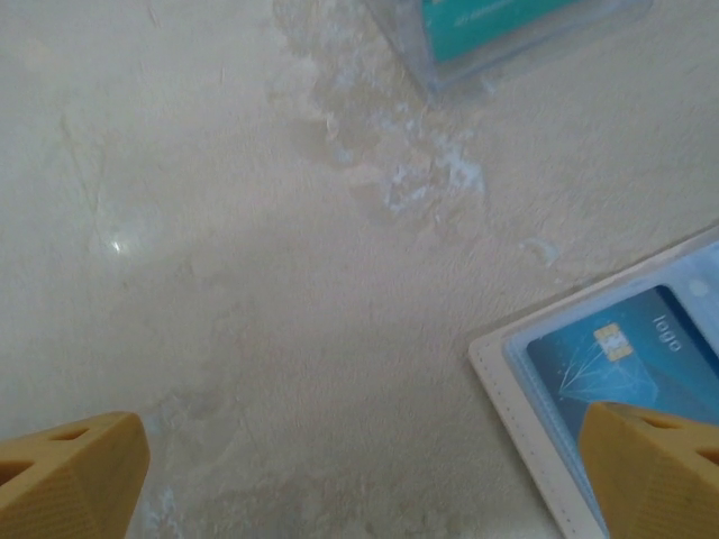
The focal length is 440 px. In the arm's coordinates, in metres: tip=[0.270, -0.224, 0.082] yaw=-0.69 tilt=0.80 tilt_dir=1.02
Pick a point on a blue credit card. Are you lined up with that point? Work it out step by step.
Blue credit card: at (637, 353)
Spot straight below the gripper: (383, 424)
Error right in the image ~ 0.085 m
Error up in the image ~ 0.022 m
Image right, in the arm's axes = (cos(yaw), sin(yaw)) = (cos(-0.69), sin(-0.69)) = (0.771, -0.637)
Image up, in the arm's axes = (-sin(yaw), cos(yaw)) = (0.637, 0.771)
Move = error right * image right + error up * image up = 0.085 * (0.771, -0.637) + 0.022 * (0.637, 0.771) = (0.080, -0.037) m
Goal = tip + move = (0.270, -0.224) + (0.080, -0.037) = (0.350, -0.261) m
Length of the move = sqrt(0.080**2 + (-0.037)**2) = 0.088 m
Lined up (within 0.02 m)? 0.088 >= 0.02, so no
